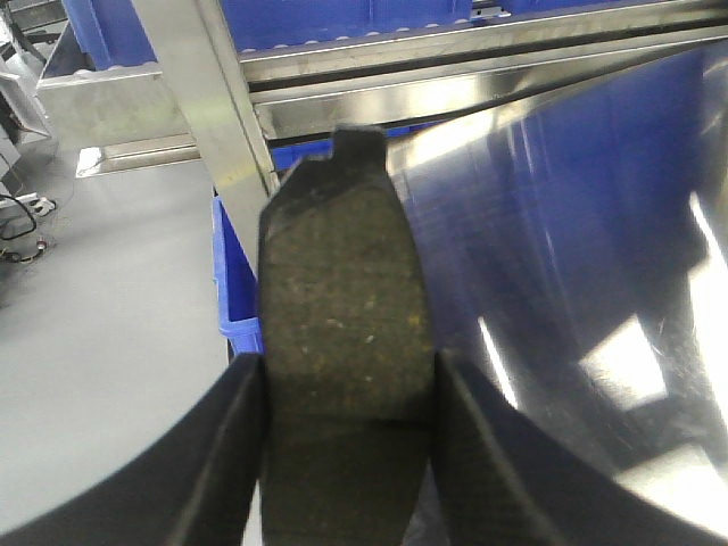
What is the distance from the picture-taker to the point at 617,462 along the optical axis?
0.298m

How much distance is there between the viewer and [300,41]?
2.173ft

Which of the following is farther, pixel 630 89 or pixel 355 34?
pixel 355 34

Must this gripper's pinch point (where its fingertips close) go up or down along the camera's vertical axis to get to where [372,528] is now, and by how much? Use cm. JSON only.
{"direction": "down", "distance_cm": 3.2}

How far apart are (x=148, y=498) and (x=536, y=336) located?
331 mm

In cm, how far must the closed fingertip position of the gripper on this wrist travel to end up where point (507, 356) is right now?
26.1

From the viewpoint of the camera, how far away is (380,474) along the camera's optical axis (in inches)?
4.64

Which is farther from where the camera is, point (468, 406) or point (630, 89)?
point (630, 89)

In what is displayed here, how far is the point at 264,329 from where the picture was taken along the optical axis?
0.367 feet

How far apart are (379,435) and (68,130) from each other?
1.778ft

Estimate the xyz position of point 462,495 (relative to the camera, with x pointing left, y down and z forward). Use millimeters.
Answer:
(-19, 41, 95)

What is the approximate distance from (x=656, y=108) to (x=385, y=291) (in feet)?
1.711

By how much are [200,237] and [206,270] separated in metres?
0.173

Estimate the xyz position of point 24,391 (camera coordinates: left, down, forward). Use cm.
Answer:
(86.6, 38.1, 151.1)

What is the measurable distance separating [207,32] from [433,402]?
1.462ft

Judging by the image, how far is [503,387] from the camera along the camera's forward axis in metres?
0.343

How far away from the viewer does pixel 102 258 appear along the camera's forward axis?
1.853 metres

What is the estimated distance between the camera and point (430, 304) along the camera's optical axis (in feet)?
1.326

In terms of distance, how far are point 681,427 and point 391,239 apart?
10.77 inches

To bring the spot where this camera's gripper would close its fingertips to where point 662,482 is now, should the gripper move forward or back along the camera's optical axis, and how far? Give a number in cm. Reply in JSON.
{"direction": "forward", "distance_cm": 16.7}

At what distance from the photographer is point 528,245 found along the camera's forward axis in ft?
1.400

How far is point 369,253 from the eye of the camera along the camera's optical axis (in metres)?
0.112

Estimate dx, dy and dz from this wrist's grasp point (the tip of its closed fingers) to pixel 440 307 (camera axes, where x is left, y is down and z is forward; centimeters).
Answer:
(-6.4, 1.2, 27.9)

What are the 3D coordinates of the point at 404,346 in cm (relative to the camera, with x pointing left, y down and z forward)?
(-1.1, 1.9, 11.1)

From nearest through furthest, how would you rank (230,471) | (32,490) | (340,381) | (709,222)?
(230,471), (340,381), (709,222), (32,490)

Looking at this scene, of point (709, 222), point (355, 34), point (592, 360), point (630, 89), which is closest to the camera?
point (592, 360)

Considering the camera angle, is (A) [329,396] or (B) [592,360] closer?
(A) [329,396]
